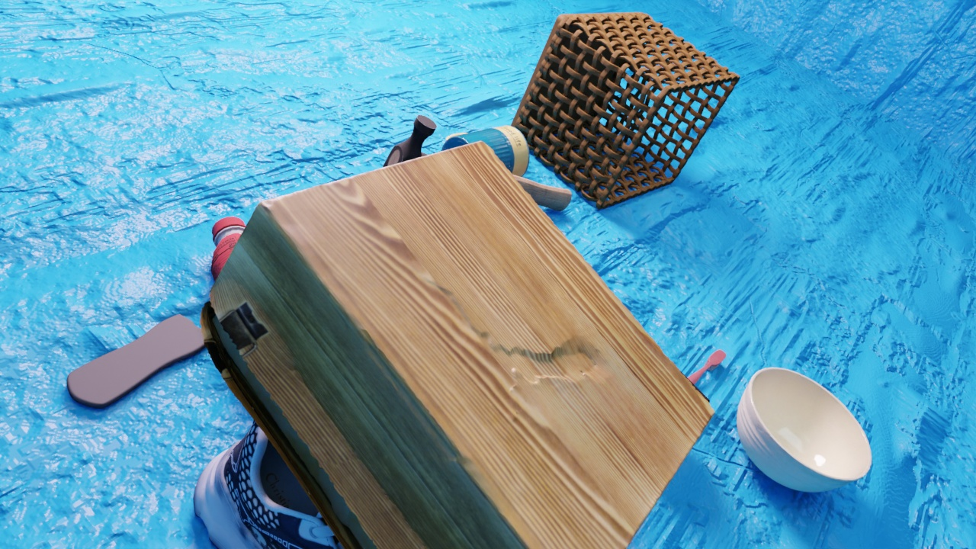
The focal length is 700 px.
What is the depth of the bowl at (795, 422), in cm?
80.0
